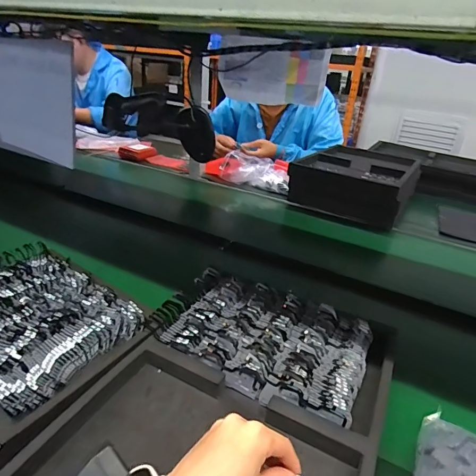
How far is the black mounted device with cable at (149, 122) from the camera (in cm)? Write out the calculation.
Opposite edges: (104, 101), (215, 141)
Real size ≈ 34.2 cm
Apparent size = √((215 - 104)² + (141 - 101)²) = 118 px
Focal length ≈ 370 px
Distance from the camera = focal length · real size / apparent size = 370 · 34.2 / 118 = 107.2 cm
